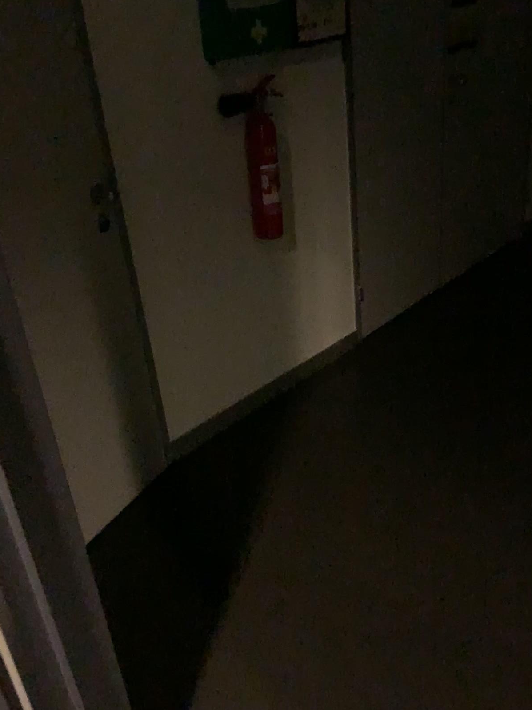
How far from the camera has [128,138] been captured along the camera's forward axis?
2.09 meters

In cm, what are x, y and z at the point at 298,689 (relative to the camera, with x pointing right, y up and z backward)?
(8, -80, -171)

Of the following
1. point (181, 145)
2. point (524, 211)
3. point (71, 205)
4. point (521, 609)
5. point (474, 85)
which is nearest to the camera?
point (521, 609)

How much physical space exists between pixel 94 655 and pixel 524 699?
0.99 metres

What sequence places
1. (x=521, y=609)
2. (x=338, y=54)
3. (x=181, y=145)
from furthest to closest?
(x=338, y=54) > (x=181, y=145) > (x=521, y=609)

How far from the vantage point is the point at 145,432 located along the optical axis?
2410 mm

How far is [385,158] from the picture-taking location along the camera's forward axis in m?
3.07

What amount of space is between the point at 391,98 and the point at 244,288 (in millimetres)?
1084

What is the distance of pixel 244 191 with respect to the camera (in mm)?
2529

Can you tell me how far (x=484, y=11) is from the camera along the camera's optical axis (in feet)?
11.1

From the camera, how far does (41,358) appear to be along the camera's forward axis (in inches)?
76.7

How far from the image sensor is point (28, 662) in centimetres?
115

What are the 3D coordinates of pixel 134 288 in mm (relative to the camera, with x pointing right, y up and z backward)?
(-415, 210, -2263)

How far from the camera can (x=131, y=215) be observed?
2.17 meters

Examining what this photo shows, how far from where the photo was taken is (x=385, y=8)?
2.81 meters

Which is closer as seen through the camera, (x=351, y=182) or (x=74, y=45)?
(x=74, y=45)

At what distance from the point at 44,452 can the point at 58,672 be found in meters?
0.38

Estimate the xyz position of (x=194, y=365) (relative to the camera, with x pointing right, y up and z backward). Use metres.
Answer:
(-0.25, -0.04, -2.55)

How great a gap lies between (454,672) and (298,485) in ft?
2.76

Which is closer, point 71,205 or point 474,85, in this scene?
point 71,205

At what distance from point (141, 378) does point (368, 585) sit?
0.97m

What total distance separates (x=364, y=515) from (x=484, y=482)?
42 centimetres

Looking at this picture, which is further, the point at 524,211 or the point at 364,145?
the point at 524,211
